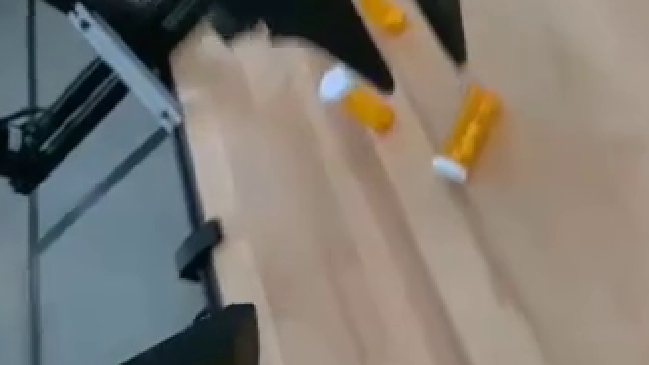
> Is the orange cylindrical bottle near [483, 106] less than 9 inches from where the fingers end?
no
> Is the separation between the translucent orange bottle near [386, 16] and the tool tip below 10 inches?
no
